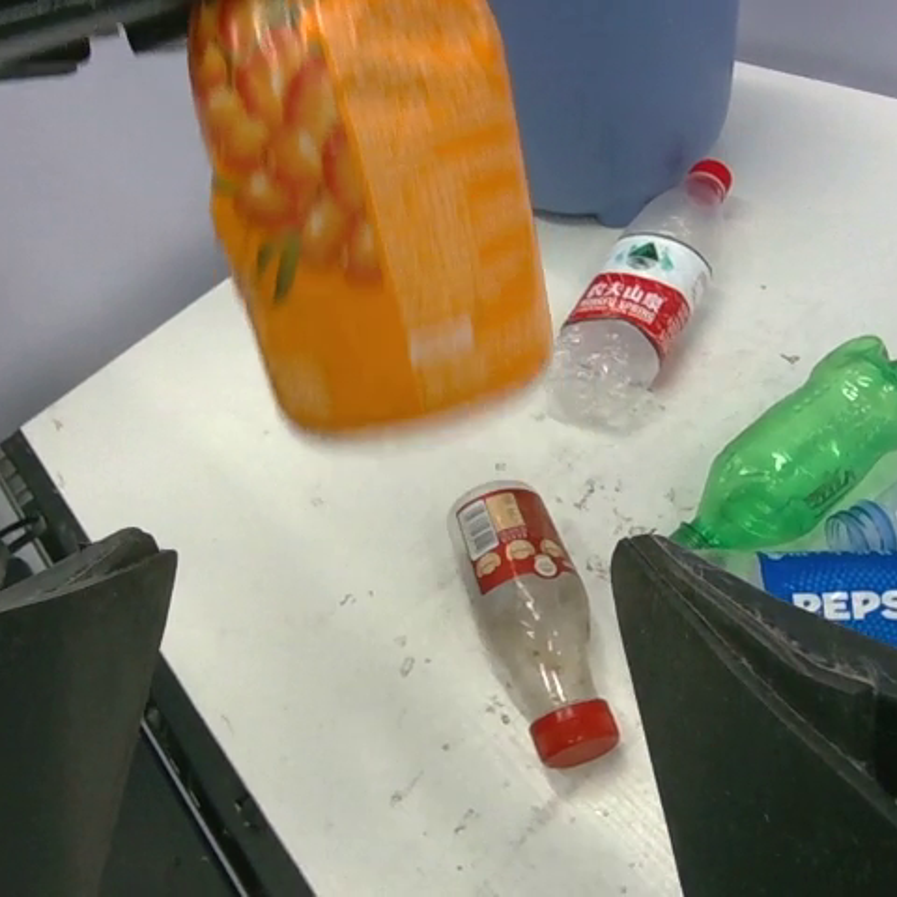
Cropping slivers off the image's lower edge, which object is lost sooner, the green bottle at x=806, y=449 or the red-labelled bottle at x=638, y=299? the green bottle
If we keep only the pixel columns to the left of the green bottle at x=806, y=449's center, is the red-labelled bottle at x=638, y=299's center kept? yes
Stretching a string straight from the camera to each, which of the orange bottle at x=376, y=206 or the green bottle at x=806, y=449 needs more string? the green bottle
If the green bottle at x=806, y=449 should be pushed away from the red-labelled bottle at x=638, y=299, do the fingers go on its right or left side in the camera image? left
